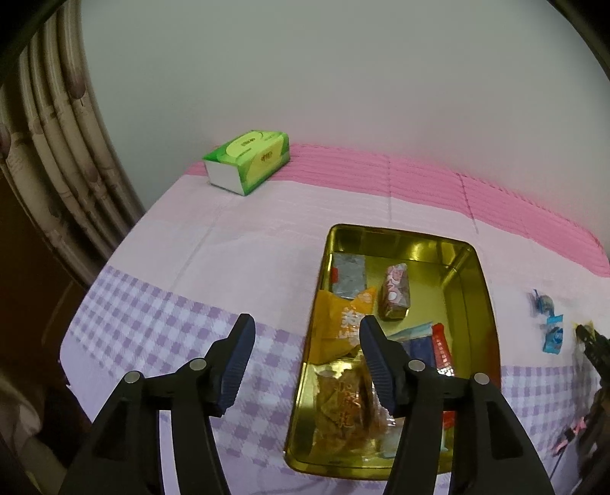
(1) Determine whether point (304, 238) or the gold tin at (477, 289) is closer to the camera.
Solution: Pretty sure it's the gold tin at (477, 289).
(2) Where along the depth axis is the pink-patterned bar at (397, 293), counting from the camera? Use m.
Solution: Close to 0.212 meters.
(3) What is the true 3D distance from the red stick pack at (442, 350) to the pink-patterned bar at (397, 293)? Use m.
Solution: About 0.076 meters apart.
(4) Which of the orange packet at (339, 316) and the silver packet at (349, 276) is at the front, depth-wise?
Solution: It looks like the orange packet is nearer.
